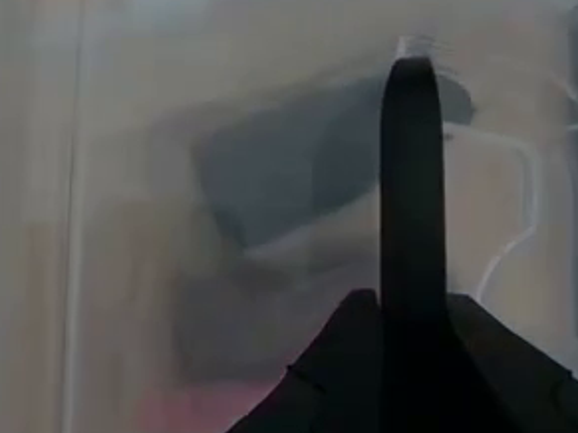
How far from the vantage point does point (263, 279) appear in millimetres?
260

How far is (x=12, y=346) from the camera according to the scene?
0.815 feet

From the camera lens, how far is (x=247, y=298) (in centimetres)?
25.9

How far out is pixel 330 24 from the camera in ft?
0.885

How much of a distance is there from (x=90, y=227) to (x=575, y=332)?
20.8 cm

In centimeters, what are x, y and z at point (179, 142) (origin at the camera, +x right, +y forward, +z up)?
(-4.2, 25.9, 2.9)

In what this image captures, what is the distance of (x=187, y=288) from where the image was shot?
256 millimetres

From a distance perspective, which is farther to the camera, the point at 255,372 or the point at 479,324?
the point at 255,372

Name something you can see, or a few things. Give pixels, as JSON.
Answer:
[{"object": "bandage", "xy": [294, 169]}]

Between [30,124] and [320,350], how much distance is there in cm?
20.5

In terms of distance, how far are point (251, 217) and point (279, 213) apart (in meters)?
0.011

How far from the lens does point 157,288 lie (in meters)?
0.255

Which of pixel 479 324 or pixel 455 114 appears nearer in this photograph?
pixel 479 324

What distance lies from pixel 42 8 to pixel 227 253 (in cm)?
11.7

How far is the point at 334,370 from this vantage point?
0.074m

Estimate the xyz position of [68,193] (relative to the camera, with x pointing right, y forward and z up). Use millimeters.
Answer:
(-82, 252, 9)

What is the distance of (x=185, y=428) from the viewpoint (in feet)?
0.842
